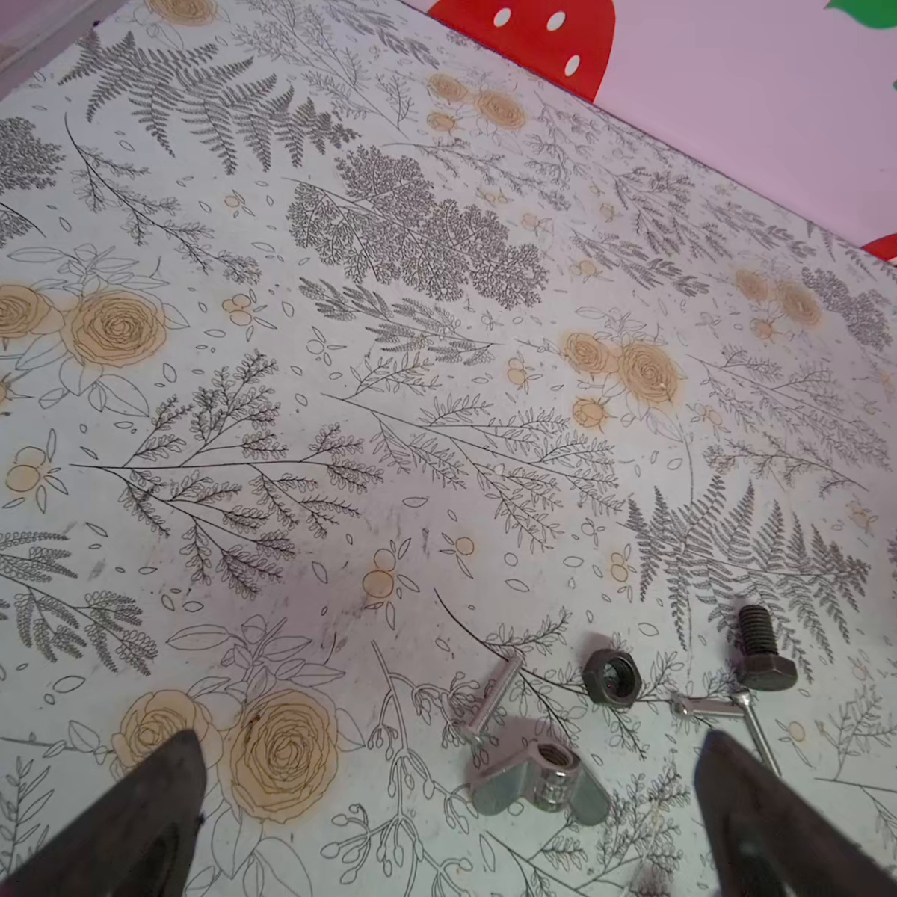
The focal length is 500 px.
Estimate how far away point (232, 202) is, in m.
0.27
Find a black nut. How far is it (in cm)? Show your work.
Location: (611, 674)
Opposite edges: (582, 678), (640, 678)
Apparent size = 640 − 582 = 58 px
Physical size ≈ 2.5 cm
Depth = focal length × physical size / apparent size = 500 × 2.5 / 58 = 21.6 cm
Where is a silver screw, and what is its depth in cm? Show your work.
Location: (471, 733)
Opposite edges: (466, 742), (523, 656)
Apparent size = √((523 − 466)² + (742 − 656)²) = 103 px
Physical size ≈ 3.9 cm
Depth = focal length × physical size / apparent size = 500 × 3.9 / 103 = 18.9 cm
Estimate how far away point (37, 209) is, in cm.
23.8
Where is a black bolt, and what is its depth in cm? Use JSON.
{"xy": [765, 670], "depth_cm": 22.2}
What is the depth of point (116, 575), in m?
0.19
